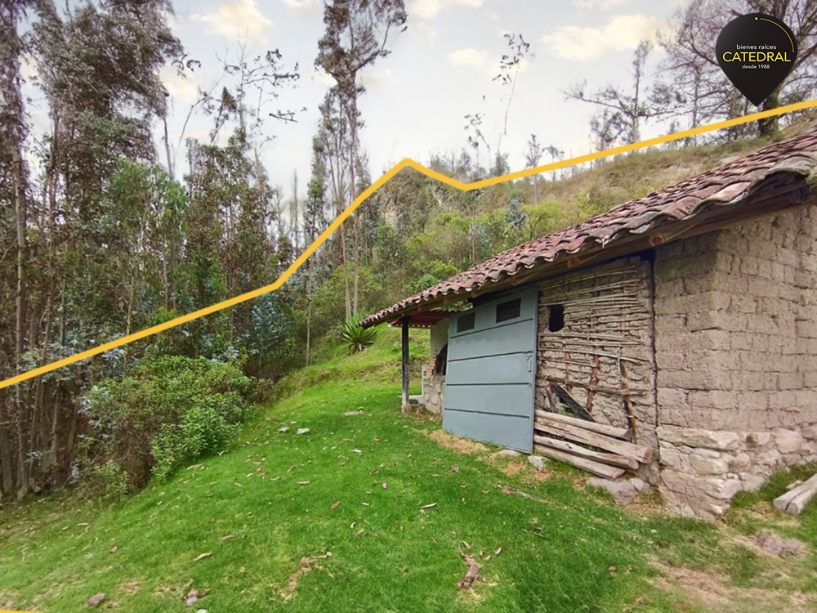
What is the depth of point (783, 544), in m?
2.793
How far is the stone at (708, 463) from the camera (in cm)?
314.6
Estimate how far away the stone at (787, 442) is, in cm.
371.9
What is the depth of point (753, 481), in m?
3.289
